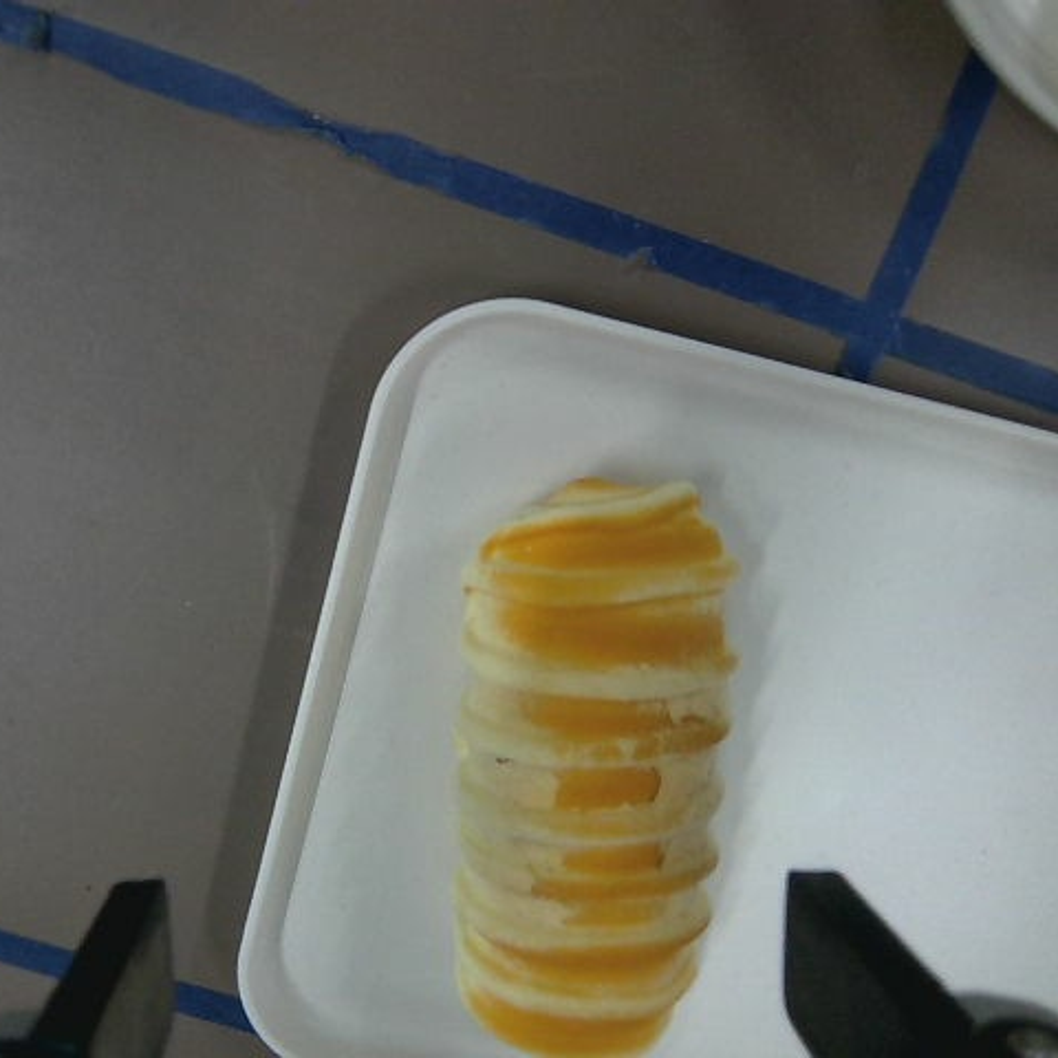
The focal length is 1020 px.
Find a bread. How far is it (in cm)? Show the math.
Position in the image: (594, 730)
Edge pixels: (460, 761), (719, 776)
Span in pixels = sqrt((719 - 460)**2 + (776 - 761)**2) = 259 px
True span ~ 6.2 cm
Depth = focal length * true span / span in pixels = 1020 * 6.2 / 259 = 24.4 cm
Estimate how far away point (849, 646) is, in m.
0.268
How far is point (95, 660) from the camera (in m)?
0.271
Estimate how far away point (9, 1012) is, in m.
0.297
